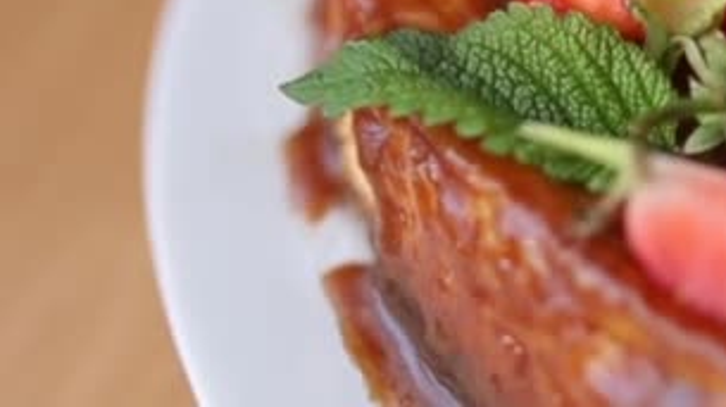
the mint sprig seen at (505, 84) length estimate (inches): 2
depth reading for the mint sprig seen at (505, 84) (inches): 15
